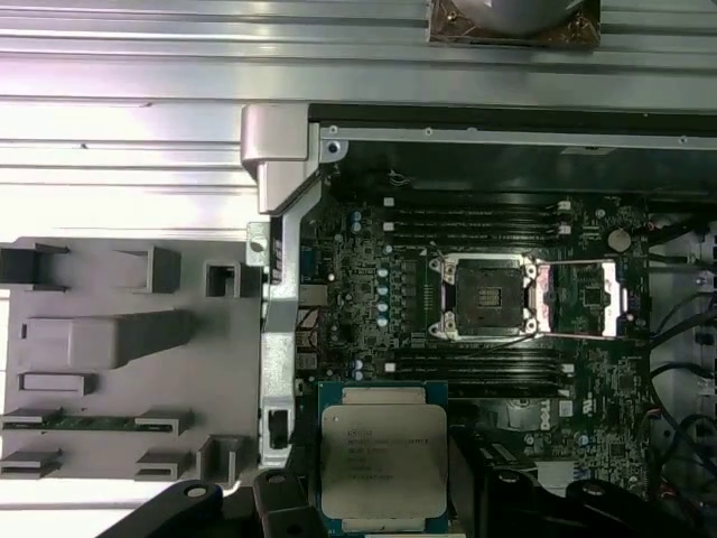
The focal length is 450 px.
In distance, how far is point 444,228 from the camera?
1.250 feet

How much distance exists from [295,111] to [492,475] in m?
0.192

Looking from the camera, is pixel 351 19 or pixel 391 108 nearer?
pixel 391 108

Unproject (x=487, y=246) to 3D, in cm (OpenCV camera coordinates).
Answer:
(11.3, -2.5, 38.1)

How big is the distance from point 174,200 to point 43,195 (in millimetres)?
118

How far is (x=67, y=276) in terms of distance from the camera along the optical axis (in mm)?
386

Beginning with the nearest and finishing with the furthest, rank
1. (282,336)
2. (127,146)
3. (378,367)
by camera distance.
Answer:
(282,336), (378,367), (127,146)

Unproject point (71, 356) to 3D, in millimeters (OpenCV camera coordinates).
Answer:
(-161, 46, 248)

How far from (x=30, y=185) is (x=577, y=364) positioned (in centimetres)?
51.0

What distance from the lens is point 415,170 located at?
315 mm

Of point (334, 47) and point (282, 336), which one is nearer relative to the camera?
point (282, 336)

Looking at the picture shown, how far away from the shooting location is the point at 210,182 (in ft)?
1.310

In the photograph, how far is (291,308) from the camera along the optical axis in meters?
0.238

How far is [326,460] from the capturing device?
150mm

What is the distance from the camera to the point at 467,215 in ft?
1.253

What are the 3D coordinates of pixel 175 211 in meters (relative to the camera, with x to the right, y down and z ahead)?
(-0.163, -0.058, 0.397)

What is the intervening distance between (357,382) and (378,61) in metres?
0.346

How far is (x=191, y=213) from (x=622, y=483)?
446mm

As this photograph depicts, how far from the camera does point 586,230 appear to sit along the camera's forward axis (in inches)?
15.20

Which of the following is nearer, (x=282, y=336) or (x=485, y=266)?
(x=282, y=336)

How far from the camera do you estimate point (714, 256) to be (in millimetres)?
396

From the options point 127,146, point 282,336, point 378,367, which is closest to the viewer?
point 282,336

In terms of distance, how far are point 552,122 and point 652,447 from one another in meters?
0.316
